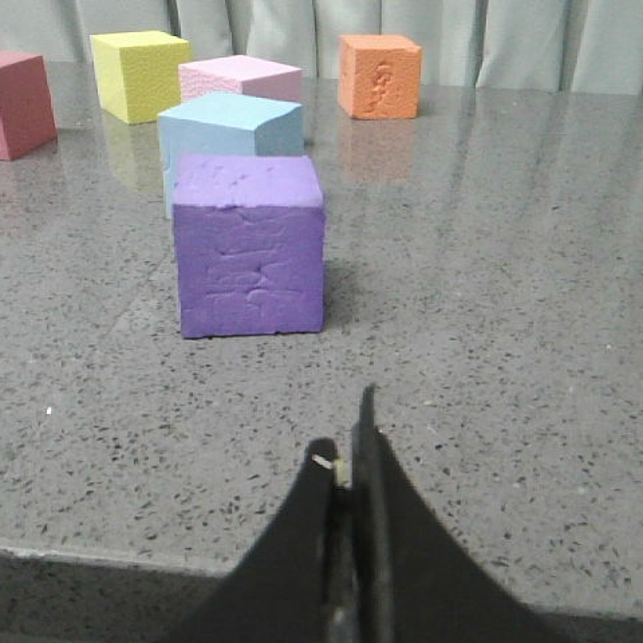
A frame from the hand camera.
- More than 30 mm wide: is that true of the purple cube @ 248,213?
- yes
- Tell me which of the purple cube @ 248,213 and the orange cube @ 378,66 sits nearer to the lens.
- the purple cube
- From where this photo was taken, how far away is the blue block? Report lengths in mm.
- about 338 mm
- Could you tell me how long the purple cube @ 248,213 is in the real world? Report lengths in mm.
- about 79 mm
